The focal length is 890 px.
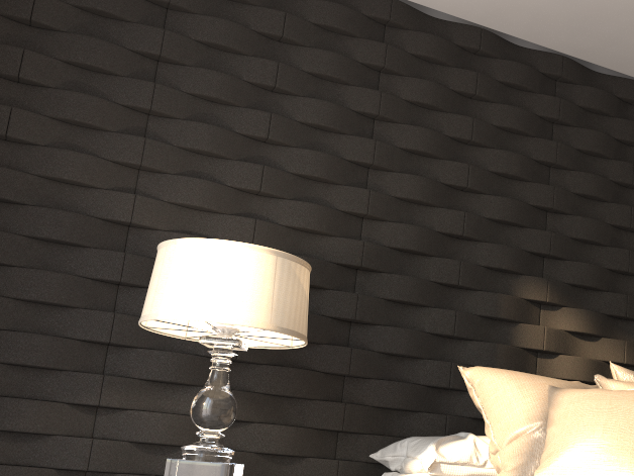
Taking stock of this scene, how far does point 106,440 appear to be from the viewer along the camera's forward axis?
116 inches

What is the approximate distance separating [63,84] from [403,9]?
1296 millimetres

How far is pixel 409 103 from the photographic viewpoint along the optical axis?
3522 mm

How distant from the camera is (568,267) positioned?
11.8 feet

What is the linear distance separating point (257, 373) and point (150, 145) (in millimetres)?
847

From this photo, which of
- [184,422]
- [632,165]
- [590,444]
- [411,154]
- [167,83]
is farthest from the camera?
[632,165]

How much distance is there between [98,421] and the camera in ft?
9.77

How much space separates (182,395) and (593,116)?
2.09m

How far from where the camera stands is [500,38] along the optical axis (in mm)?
3705

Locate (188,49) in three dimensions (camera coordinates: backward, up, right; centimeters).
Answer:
(-329, 66, -43)

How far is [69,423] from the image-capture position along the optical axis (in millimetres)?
2940

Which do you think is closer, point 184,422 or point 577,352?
point 184,422

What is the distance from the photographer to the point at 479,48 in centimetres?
364

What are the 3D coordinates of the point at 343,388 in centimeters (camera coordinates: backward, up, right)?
(-323, -54, 10)

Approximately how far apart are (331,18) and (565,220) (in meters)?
1.24

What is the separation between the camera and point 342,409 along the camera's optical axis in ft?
10.4

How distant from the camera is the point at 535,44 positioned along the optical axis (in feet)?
12.6

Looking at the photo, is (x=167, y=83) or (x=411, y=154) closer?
(x=167, y=83)

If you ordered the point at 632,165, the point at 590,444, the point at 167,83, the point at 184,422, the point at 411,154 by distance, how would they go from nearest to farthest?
the point at 590,444, the point at 184,422, the point at 167,83, the point at 411,154, the point at 632,165

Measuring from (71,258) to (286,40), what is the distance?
3.62 ft

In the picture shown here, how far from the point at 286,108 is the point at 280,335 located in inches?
37.9

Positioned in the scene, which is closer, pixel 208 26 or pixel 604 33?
pixel 208 26

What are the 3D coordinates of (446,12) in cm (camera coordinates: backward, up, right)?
(-362, 91, 53)
